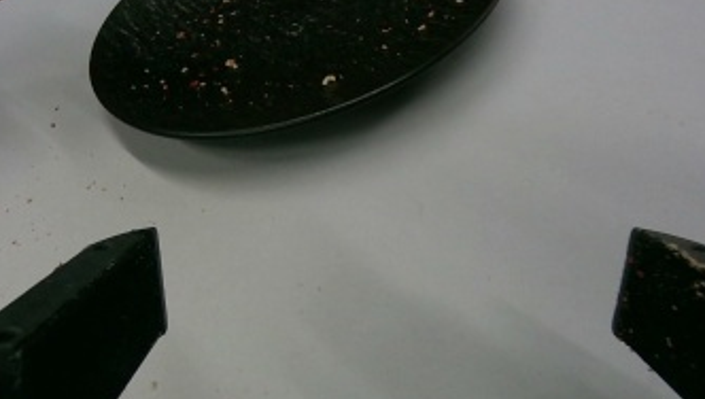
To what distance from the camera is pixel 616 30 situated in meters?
0.187

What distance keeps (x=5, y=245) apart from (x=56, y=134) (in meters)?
0.067

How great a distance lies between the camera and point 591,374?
0.115m

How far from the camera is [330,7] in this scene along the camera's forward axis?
8.98 inches

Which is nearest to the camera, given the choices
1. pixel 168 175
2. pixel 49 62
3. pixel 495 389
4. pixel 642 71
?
pixel 495 389

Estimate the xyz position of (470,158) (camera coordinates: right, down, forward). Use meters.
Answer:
(0.042, -0.015, 0.165)

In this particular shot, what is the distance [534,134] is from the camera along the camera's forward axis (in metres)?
0.165

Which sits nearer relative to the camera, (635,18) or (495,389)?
(495,389)

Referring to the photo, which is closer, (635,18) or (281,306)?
(281,306)

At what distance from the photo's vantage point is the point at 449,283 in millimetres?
138

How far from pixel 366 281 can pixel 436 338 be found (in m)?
0.028

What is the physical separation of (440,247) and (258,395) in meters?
0.070

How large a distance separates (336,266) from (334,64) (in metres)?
0.091

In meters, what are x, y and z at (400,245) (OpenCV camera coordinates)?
(0.015, 0.015, 0.150)

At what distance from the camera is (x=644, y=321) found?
81 mm

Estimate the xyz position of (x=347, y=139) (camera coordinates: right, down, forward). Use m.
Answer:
(-0.002, -0.024, 0.184)

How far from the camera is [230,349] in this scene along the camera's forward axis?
140mm

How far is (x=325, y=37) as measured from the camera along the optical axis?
0.702 ft

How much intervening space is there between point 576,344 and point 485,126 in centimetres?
8.4

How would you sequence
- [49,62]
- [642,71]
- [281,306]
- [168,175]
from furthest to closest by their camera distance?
1. [49,62]
2. [168,175]
3. [642,71]
4. [281,306]

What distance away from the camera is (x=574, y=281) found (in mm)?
130

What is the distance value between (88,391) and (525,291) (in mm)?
110

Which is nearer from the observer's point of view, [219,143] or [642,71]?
[642,71]
